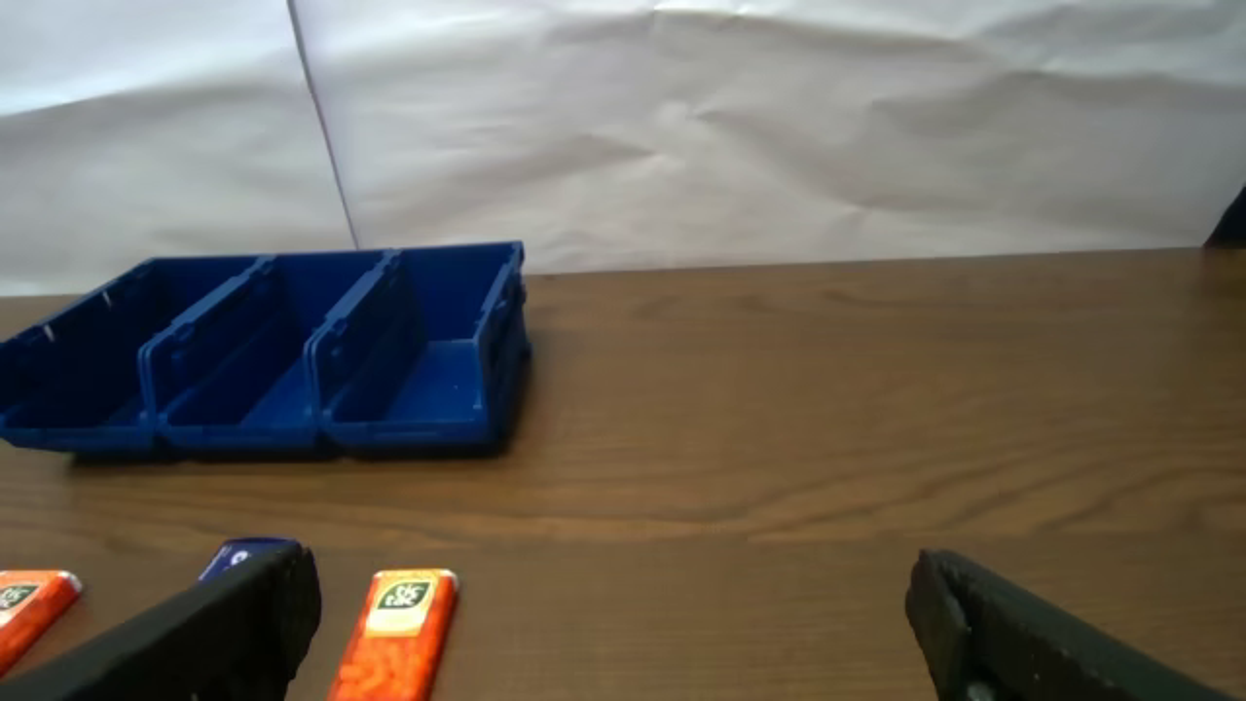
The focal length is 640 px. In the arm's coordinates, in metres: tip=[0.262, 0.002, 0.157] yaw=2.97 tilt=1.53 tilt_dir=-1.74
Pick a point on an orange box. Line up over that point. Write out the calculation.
Orange box: pixel (400, 622)
Spot straight below the gripper: below the picture
Offset right in the picture ≈ -0.106 m
Offset up in the picture ≈ 0.100 m
Picture right, in the arm's axes = (cos(yaw), sin(yaw)) = (cos(2.97), sin(2.97)) = (-0.985, 0.171)
Picture up, in the arm's axes = (-sin(yaw), cos(yaw)) = (-0.171, -0.985)
Move = offset right * picture right + offset up * picture up = -0.106 * (-0.985, 0.171) + 0.100 * (-0.171, -0.985) = (0.087, -0.117) m
Target = tip + move = (0.262, 0.002) + (0.087, -0.117) = (0.349, -0.115) m
Length of the move = sqrt(0.087^2 + (-0.117)^2) = 0.146 m
Lined up before the move (within 0.02 m)? 0.146 >= 0.02, so no
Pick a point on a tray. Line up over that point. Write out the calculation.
Tray: pixel (271, 380)
Spot straight below the gripper: below the picture
Offset right in the picture ≈ -0.273 m
Offset up in the picture ≈ 0.314 m
Picture right, in the arm's axes = (cos(yaw), sin(yaw)) = (cos(2.97), sin(2.97)) = (-0.985, 0.171)
Picture up, in the arm's axes = (-sin(yaw), cos(yaw)) = (-0.171, -0.985)
Move = offset right * picture right + offset up * picture up = -0.273 * (-0.985, 0.171) + 0.314 * (-0.171, -0.985) = (0.215, -0.356) m
Target = tip + move = (0.262, 0.002) + (0.215, -0.356) = (0.477, -0.354) m
Length of the move = sqrt(0.215^2 + (-0.356)^2) = 0.416 m
Lined up before the move (within 0.02 m)? 0.416 >= 0.02, so no
